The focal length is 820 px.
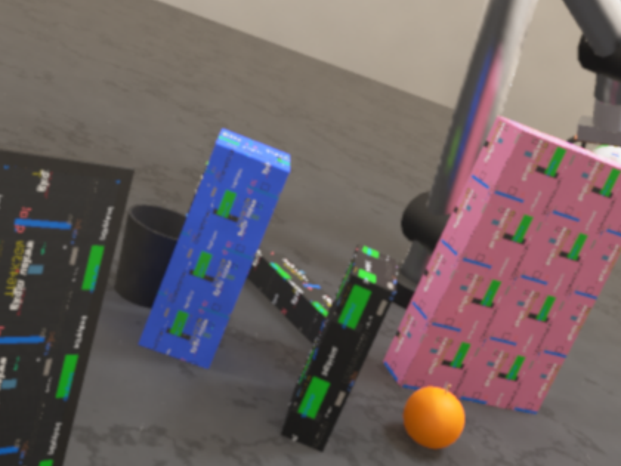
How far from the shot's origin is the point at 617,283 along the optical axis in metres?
1.948

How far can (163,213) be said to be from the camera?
35.18 inches

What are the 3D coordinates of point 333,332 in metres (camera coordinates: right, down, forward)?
(0.019, 0.083, 0.698)

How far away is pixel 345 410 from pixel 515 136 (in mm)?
327

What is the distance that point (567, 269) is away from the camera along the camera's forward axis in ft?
3.028

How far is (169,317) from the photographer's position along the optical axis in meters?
0.769

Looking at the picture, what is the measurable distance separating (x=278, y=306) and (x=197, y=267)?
0.811ft

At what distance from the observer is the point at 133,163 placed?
4.278ft

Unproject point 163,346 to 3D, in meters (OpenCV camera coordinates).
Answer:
(-0.137, 0.106, 0.777)

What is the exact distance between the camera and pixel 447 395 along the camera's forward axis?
80.5cm

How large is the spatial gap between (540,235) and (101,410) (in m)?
0.496

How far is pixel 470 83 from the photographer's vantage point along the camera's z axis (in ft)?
3.553

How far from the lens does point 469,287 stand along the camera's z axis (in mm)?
892

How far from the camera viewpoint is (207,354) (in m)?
0.781

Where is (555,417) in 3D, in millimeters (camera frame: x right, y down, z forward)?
(301, 227, 1014)
